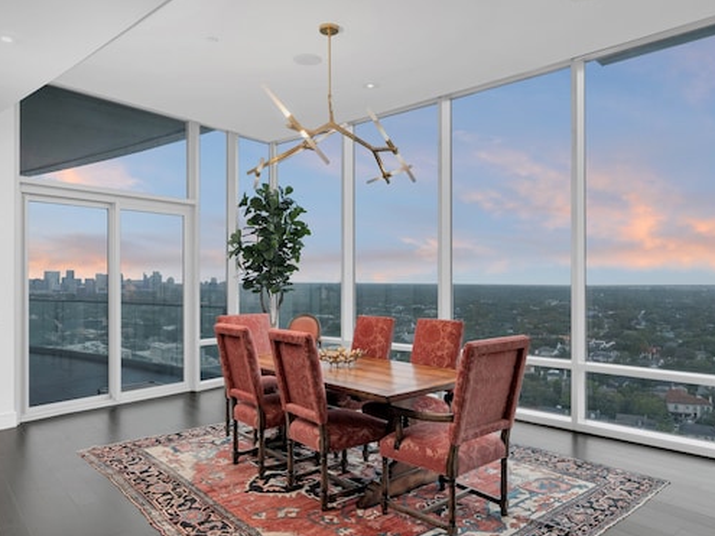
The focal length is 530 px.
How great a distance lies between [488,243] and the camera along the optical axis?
18.1 feet

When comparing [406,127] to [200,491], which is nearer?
[200,491]

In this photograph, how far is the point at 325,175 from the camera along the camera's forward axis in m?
7.20

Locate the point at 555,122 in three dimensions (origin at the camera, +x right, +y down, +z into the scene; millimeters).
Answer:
(1898, -1396, 5095)

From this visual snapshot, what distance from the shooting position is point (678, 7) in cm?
382

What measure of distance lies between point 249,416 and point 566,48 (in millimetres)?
3947

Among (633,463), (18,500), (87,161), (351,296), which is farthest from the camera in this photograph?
(351,296)

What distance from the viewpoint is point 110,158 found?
19.6ft

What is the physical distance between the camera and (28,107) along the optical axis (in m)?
5.29

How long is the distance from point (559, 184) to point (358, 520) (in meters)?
3.59

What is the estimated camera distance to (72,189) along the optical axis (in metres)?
5.58

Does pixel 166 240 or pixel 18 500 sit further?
pixel 166 240

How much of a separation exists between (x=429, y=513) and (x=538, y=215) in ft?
10.5

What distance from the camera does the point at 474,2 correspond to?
12.2 ft

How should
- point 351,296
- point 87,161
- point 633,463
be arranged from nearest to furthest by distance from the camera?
point 633,463 < point 87,161 < point 351,296

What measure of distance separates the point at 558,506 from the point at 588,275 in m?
2.32

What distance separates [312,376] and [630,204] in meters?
3.26

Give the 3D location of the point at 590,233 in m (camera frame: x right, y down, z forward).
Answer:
(2.11, -0.31, 4.80)

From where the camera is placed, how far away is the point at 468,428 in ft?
9.09

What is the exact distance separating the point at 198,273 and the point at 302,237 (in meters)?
1.40

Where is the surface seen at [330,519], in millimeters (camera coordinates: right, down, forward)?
(-158, 1445, 3011)

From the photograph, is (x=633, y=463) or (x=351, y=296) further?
(x=351, y=296)

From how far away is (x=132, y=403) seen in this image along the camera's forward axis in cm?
594
